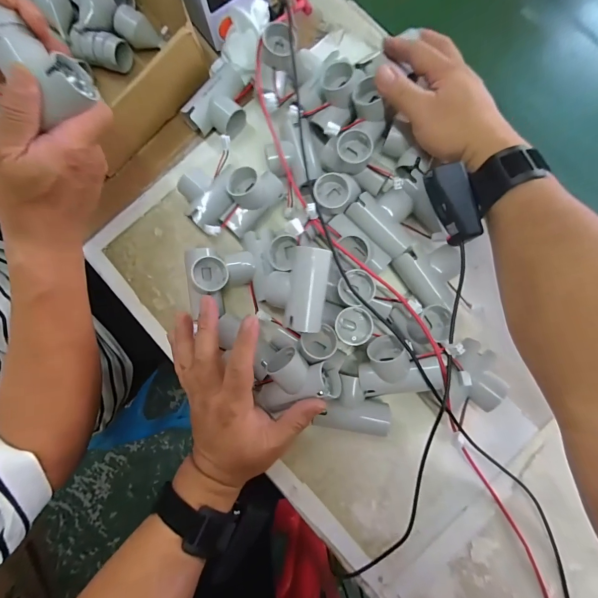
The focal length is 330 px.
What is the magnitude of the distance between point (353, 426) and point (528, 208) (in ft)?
0.789

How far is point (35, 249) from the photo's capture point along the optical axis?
0.270 meters

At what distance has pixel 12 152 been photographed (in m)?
0.231

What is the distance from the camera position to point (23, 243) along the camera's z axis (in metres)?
0.265

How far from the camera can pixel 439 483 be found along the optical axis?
33.5 cm

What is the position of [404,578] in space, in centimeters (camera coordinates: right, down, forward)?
(10.5, 28.0, 32.7)

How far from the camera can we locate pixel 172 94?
14.51 inches

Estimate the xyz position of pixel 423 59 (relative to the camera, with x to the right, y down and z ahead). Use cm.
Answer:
(12.0, -23.1, 31.4)

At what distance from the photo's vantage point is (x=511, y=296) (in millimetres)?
272

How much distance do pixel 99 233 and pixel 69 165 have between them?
136 millimetres

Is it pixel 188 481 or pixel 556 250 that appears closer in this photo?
pixel 556 250

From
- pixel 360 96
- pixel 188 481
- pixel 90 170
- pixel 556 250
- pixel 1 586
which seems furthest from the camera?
pixel 1 586

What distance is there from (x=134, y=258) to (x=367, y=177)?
0.274 meters

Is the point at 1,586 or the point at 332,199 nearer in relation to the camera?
the point at 332,199

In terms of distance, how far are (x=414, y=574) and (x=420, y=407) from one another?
0.538 feet

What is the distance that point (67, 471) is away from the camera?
317 millimetres

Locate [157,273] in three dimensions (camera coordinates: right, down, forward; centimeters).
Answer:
(-16.1, -2.9, 37.1)

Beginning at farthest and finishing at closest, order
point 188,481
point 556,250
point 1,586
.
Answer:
point 1,586 > point 188,481 > point 556,250

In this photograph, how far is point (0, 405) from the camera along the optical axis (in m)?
0.298

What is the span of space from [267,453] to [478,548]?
0.776ft

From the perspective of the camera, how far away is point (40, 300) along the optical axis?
281 mm

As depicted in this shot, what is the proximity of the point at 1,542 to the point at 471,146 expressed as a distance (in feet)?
1.700

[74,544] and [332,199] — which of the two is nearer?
[332,199]
